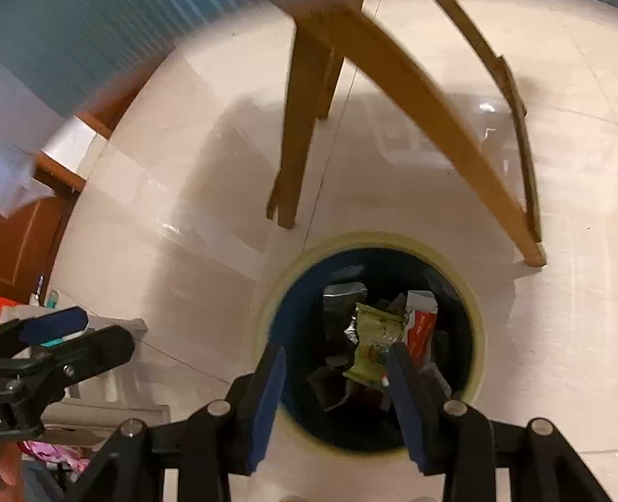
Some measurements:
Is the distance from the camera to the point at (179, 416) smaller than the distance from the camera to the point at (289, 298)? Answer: no
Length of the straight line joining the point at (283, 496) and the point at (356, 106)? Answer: 91.5 centimetres
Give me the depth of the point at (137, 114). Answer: 140.0 centimetres
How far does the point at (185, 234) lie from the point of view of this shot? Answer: 79.1 centimetres
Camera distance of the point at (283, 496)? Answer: 44.3 centimetres
